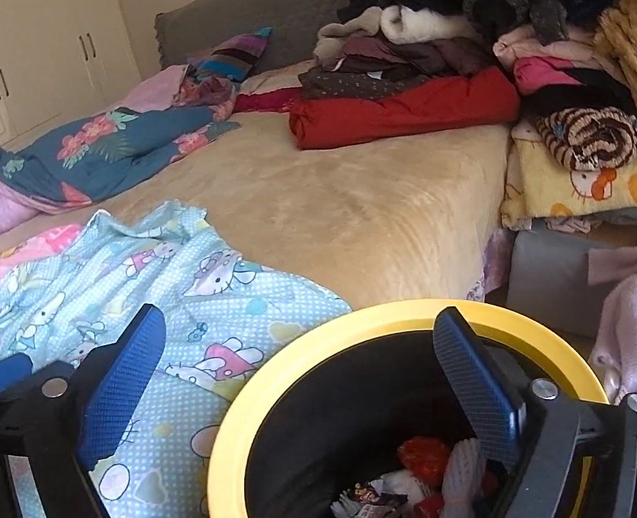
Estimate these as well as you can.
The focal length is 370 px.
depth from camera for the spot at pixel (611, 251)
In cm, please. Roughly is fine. I'd say 52 cm.
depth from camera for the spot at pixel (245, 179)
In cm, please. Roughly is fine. I'd say 74 cm.
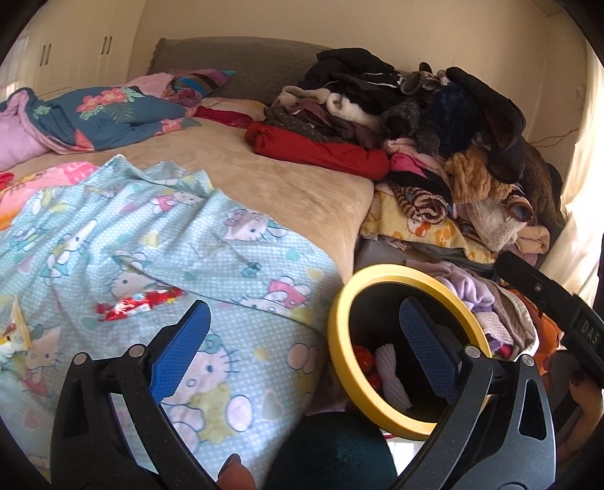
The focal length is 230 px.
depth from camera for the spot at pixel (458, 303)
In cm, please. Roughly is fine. I'd say 32 cm.
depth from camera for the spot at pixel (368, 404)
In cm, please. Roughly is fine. I'd say 17 cm.
